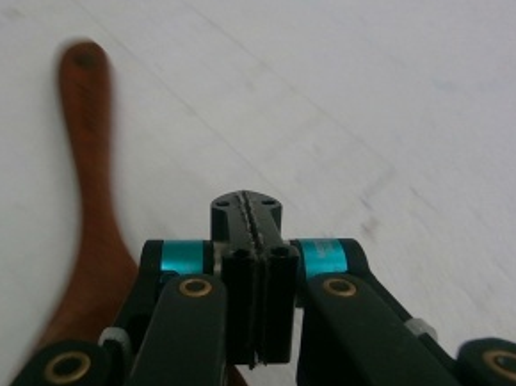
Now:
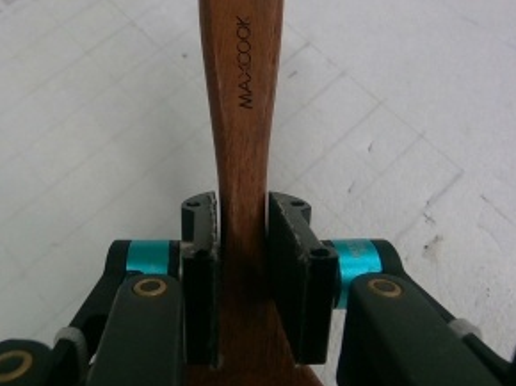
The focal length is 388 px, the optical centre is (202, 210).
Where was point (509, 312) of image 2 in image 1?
[439, 286]
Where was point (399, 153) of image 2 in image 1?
[340, 152]
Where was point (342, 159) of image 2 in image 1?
[290, 153]
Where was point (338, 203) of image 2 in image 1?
[286, 188]
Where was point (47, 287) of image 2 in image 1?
[6, 244]
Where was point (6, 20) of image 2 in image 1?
[4, 30]
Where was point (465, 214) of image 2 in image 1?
[398, 203]
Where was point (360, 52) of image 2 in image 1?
[308, 75]
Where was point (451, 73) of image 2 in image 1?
[384, 96]
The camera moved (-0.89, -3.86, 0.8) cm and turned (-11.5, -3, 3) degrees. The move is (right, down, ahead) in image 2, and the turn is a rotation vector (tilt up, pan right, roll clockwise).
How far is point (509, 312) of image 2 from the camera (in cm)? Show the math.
Match in image 1: (439, 286)
Lens distortion: small
Corrected for the turn = (439, 286) rotated by (11.5, 3, -3) degrees = (465, 195)
Parallax in y = 195 - 312 = -117 px
Pixels from centre = 195 - 210 = -15 px
Depth = (focal length · move down - pixels from centre · move ahead) / parallax = (388 · (-3.86) - (-15) · 0.8) / (-117) = (-1497.68 - (-12)) / (-117) = -1485.68 / (-117) = 12.7 cm
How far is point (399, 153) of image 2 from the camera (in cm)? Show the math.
Match in image 1: (340, 152)
Lens distortion: small
Corrected for the turn = (340, 152) rotated by (11.5, 3, -3) degrees = (366, 58)
Parallax in y = 58 - 153 = -95 px
Pixels from centre = 58 - 210 = -152 px
Depth = (focal length · move down - pixels from centre · move ahead) / parallax = (388 · (-3.86) - (-152) · 0.8) / (-95) = (-1497.68 - (-121.6)) / (-95) = -1376.08 / (-95) = 14.5 cm
